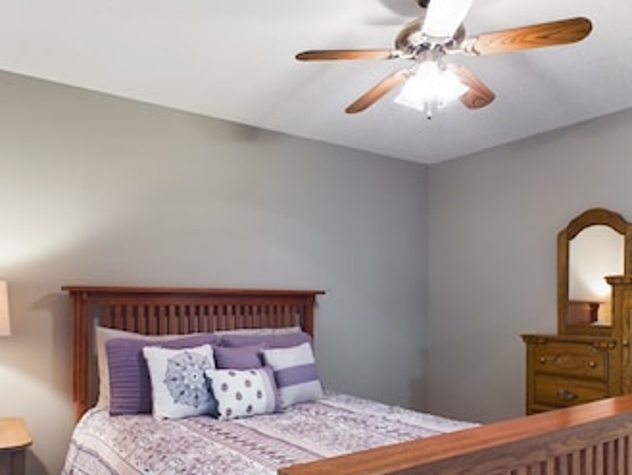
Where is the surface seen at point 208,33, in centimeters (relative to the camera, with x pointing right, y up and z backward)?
(-52, 93, -263)

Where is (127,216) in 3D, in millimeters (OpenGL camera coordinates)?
(-1173, 118, -3230)

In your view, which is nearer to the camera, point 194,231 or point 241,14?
point 241,14

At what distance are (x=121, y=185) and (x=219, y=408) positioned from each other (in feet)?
5.04

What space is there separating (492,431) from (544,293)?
2992 millimetres

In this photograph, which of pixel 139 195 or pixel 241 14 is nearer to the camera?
pixel 241 14

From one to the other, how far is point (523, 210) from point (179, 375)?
9.74 feet

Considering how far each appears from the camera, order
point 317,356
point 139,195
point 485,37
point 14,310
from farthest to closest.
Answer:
point 317,356, point 139,195, point 14,310, point 485,37

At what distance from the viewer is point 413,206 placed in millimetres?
4894

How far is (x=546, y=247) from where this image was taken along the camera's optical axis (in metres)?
4.14

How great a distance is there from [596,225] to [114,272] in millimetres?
3210

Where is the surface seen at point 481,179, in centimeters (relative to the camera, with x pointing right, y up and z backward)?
(132, 43, -462)

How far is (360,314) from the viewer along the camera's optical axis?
14.3 ft

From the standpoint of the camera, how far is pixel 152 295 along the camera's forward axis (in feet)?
10.3

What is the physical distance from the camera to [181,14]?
2.46m

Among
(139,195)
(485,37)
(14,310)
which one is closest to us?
(485,37)

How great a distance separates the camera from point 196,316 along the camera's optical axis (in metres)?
3.31

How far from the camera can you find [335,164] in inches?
171

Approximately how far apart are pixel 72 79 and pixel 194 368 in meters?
1.79

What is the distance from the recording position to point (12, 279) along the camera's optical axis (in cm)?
276

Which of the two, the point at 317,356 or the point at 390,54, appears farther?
the point at 317,356

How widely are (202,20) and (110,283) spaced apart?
155 centimetres

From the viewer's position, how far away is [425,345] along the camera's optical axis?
4.75m
